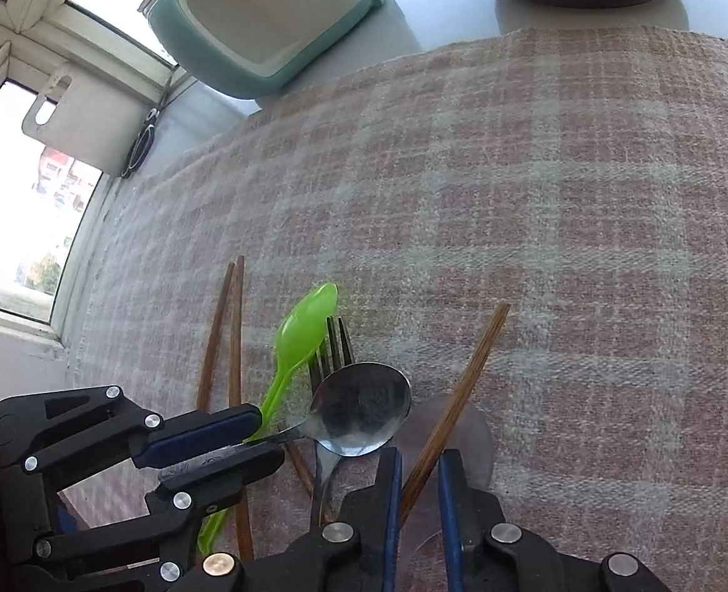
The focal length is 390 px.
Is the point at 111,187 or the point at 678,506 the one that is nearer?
the point at 678,506

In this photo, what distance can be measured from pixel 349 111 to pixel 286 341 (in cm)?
14.7

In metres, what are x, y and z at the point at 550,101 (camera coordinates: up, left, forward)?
(0.093, -0.080, 0.146)

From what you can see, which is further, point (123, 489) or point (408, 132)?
point (123, 489)

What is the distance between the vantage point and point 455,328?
13.7 cm

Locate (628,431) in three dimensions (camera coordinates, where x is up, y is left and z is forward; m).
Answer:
(-0.039, -0.081, 0.092)

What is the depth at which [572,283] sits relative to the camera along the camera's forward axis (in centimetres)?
11.8

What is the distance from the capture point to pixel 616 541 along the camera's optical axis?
0.081 metres

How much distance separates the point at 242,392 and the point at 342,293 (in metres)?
0.076

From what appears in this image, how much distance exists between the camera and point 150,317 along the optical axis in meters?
0.285

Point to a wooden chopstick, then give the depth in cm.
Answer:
[470,380], 12.5 cm

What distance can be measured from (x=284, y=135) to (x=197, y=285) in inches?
4.62

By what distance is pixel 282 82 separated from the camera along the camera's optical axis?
0.898ft

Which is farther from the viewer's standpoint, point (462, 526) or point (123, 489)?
point (123, 489)

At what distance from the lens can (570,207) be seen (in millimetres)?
127

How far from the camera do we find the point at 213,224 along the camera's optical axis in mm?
264

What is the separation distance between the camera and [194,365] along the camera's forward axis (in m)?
0.224

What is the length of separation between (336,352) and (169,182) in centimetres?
32.3
